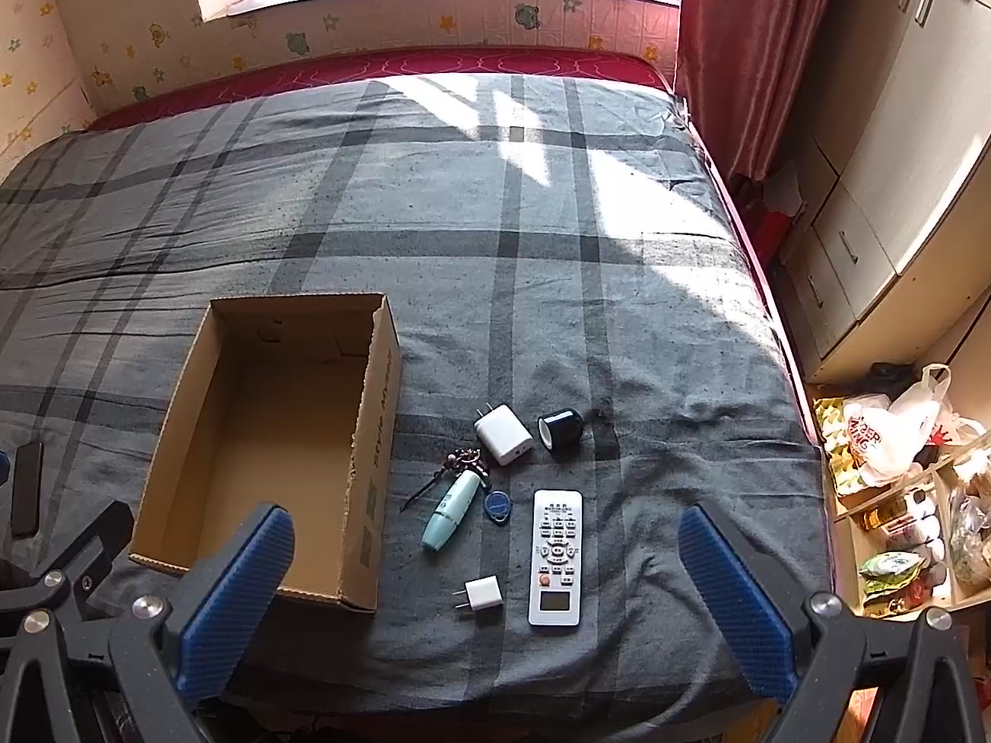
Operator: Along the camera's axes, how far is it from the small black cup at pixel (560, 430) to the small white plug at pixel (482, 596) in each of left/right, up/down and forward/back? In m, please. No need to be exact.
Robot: 0.08 m to the left, 0.14 m down and 0.08 m back
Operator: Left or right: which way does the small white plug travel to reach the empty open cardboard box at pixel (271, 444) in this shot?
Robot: Left
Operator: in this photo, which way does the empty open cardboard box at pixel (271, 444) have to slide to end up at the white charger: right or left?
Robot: Right
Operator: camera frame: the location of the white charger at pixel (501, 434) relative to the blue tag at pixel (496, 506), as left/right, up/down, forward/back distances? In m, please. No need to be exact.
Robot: 0.01 m to the right, 0.07 m up and 0.03 m forward
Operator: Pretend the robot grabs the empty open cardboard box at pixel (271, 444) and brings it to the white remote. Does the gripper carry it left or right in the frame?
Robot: Right
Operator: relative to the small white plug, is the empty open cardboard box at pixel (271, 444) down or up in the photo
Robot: Up
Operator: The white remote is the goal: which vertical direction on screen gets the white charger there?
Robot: Down
